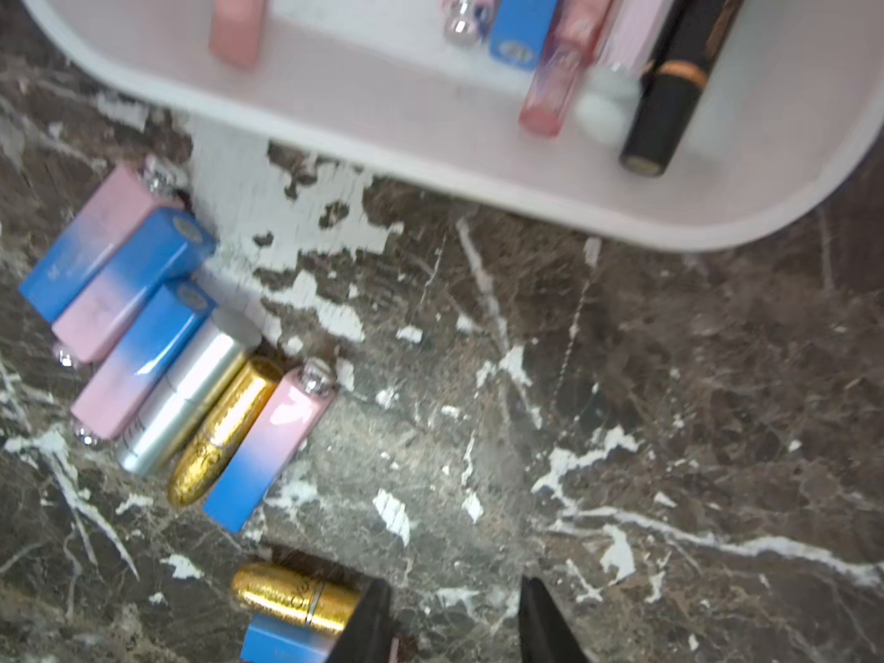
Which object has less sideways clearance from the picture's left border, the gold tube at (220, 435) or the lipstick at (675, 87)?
the gold tube
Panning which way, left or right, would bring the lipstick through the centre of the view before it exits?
right
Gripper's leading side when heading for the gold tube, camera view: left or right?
left
